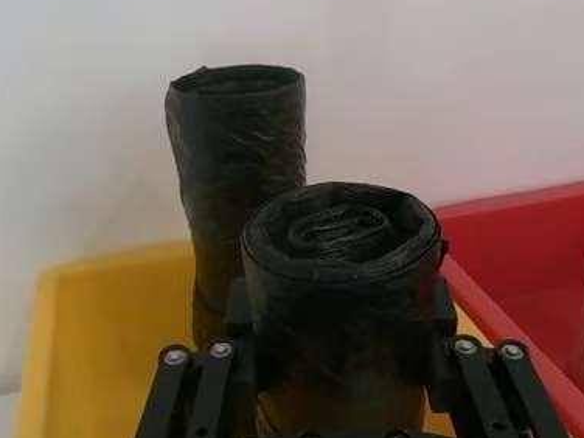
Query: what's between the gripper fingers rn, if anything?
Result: a roll of black plastic bags
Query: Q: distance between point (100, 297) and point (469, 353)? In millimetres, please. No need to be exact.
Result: 229
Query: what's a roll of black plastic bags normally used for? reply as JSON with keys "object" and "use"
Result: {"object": "roll of black plastic bags", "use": "lining bins and collecting trash"}
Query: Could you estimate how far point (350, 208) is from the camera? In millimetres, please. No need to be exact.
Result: 163
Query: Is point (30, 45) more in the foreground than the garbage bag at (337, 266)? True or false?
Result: false
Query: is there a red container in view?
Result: Yes, there's a red container on the right.
